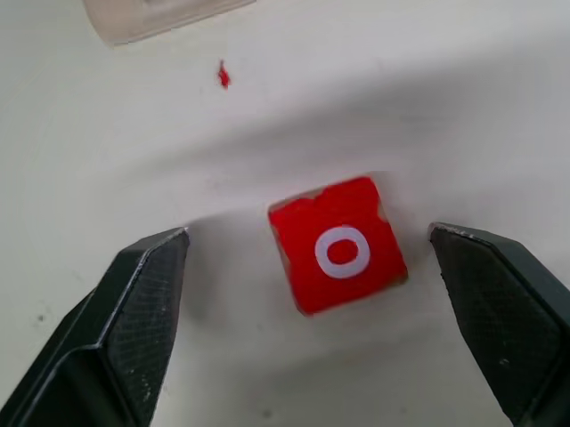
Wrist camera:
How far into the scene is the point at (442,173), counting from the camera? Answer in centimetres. about 10.6 centimetres
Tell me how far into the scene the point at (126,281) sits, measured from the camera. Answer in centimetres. about 6.6 centimetres
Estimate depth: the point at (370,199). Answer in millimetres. about 101 millimetres
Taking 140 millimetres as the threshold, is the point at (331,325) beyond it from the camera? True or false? false
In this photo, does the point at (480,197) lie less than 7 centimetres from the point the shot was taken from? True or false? false
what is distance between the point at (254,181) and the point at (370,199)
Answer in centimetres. about 3.5 centimetres
